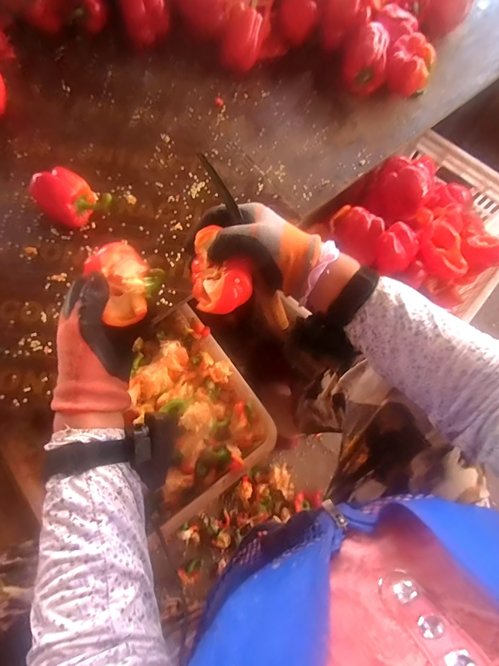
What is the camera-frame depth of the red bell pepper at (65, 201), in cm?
51.3
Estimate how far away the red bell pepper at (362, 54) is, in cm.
63.3
